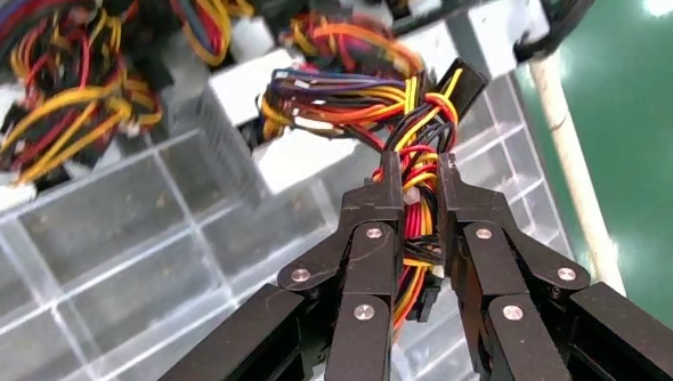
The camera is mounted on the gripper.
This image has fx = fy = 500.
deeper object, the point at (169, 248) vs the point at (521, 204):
the point at (521, 204)
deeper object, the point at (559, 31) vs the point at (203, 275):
the point at (203, 275)
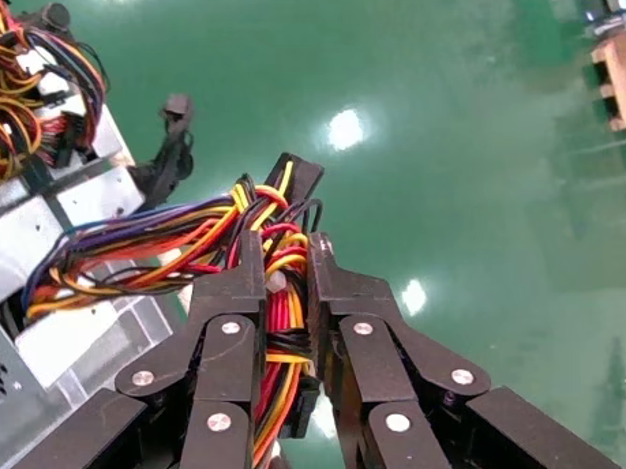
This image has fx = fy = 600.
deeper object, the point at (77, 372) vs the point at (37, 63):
the point at (77, 372)
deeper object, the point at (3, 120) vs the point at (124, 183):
the point at (124, 183)
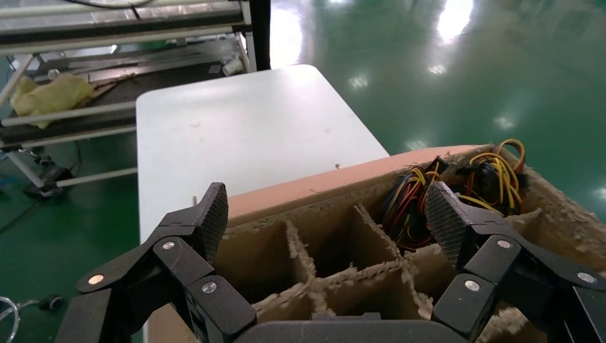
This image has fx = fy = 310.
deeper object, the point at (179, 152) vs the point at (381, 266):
the point at (179, 152)
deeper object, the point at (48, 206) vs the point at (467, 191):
the point at (48, 206)
